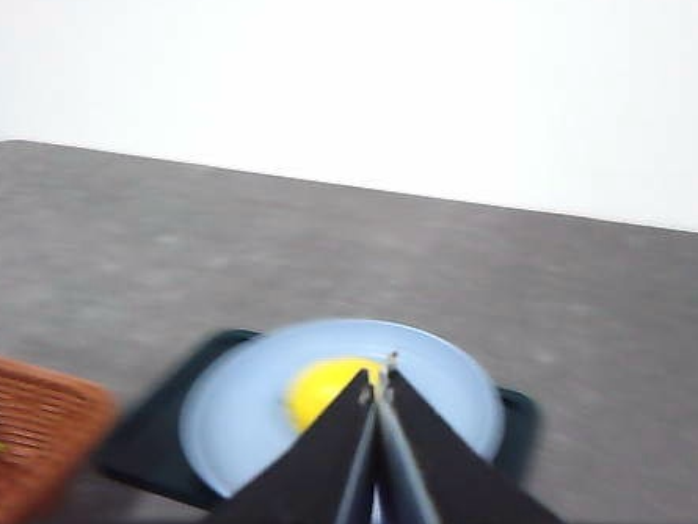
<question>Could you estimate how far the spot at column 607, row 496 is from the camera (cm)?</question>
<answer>Around 43.1 centimeters.</answer>
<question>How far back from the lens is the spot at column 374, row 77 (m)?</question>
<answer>Around 0.809 meters.</answer>
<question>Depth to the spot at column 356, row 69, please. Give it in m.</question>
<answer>Around 0.813 meters.</answer>
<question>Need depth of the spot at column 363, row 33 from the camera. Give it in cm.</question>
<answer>Around 78.9 centimeters.</answer>
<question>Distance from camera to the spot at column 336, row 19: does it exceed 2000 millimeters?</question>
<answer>No.</answer>
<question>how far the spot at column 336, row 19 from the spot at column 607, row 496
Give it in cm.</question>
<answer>Around 57.8 centimeters.</answer>
